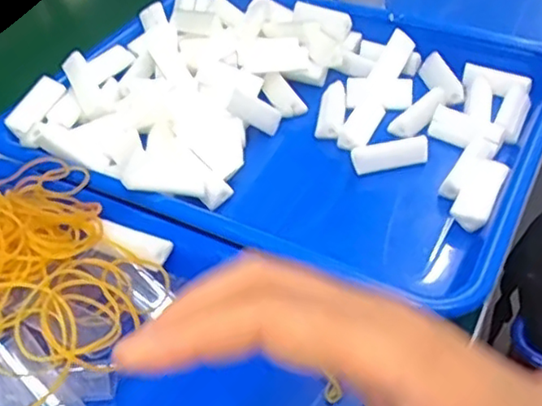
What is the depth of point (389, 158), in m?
0.392
